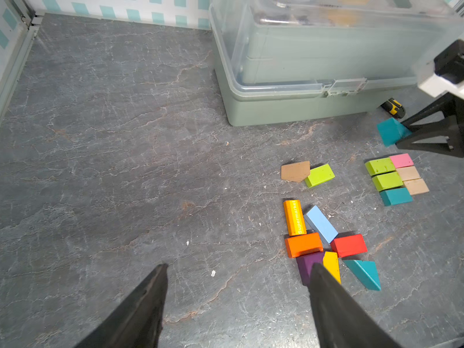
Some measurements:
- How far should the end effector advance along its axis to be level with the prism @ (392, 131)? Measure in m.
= 0.260
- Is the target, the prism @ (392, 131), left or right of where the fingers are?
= right
